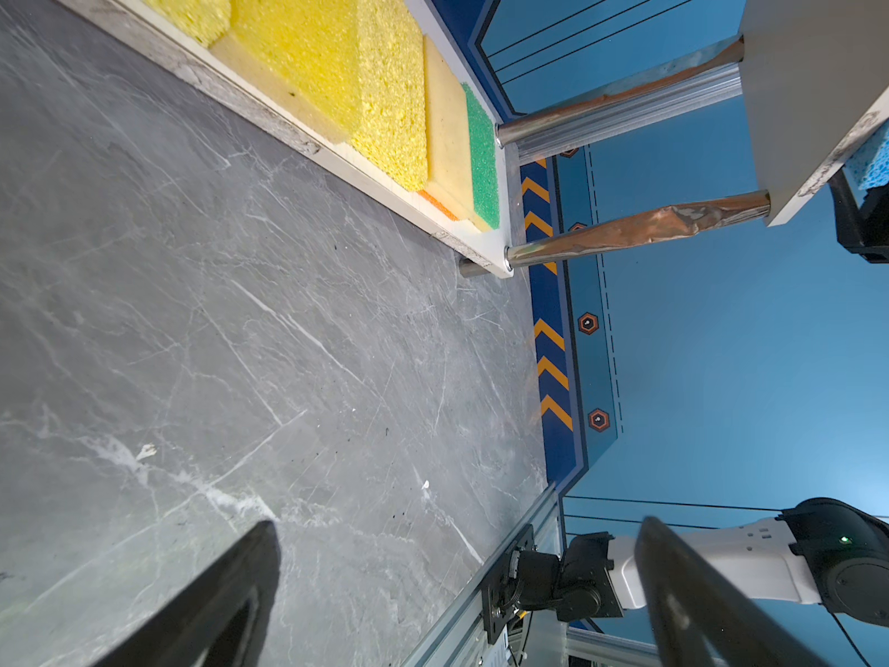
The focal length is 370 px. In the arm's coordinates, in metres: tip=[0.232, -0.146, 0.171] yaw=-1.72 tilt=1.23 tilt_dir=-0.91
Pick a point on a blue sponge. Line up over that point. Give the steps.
Blue sponge: pixel (870, 165)
Going straight down, the gripper lands at: (124, 504)
Offset right in the picture ≈ 0.206 m
Offset up in the picture ≈ 0.181 m
Picture right, in the arm's axes = (cos(yaw), sin(yaw)) = (cos(-1.72), sin(-1.72)) = (-0.149, -0.989)
Picture up, in the arm's axes = (-sin(yaw), cos(yaw)) = (0.989, -0.149)
Move = offset right · picture right + offset up · picture up = 0.206 · (-0.149, -0.989) + 0.181 · (0.989, -0.149) = (0.148, -0.231) m
New position = tip + move = (0.232, -0.146) + (0.148, -0.231) = (0.380, -0.377) m
Length of the move = √(0.148² + (-0.231)²) = 0.274 m
Already lined up (within 0.02 m)? 0.274 ≥ 0.02, so no
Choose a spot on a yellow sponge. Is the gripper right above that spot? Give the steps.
Yellow sponge: pixel (448, 186)
Going straight down, the gripper lands at: (124, 504)
Offset right in the picture ≈ 0.128 m
Offset up in the picture ≈ 0.203 m
Picture right, in the arm's axes = (cos(yaw), sin(yaw)) = (cos(-1.72), sin(-1.72)) = (-0.149, -0.989)
Picture up, in the arm's axes = (-sin(yaw), cos(yaw)) = (0.989, -0.149)
Move = offset right · picture right + offset up · picture up = 0.128 · (-0.149, -0.989) + 0.203 · (0.989, -0.149) = (0.182, -0.157) m
New position = tip + move = (0.232, -0.146) + (0.182, -0.157) = (0.414, -0.303) m
Length of the move = √(0.182² + (-0.157)²) = 0.240 m
Lined up (within 0.02 m)? 0.240 ≥ 0.02, so no
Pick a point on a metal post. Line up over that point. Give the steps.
Metal post: pixel (678, 220)
Going straight down, the gripper lands at: (124, 504)
Offset right in the picture ≈ 0.320 m
Offset up in the picture ≈ 0.232 m
Picture right, in the arm's axes = (cos(yaw), sin(yaw)) = (cos(-1.72), sin(-1.72)) = (-0.149, -0.989)
Picture up, in the arm's axes = (-sin(yaw), cos(yaw)) = (0.989, -0.149)
Move = offset right · picture right + offset up · picture up = 0.320 · (-0.149, -0.989) + 0.232 · (0.989, -0.149) = (0.182, -0.351) m
New position = tip + move = (0.232, -0.146) + (0.182, -0.351) = (0.414, -0.497) m
Length of the move = √(0.182² + (-0.351)²) = 0.395 m
Already lined up (within 0.02 m)? 0.395 ≥ 0.02, so no
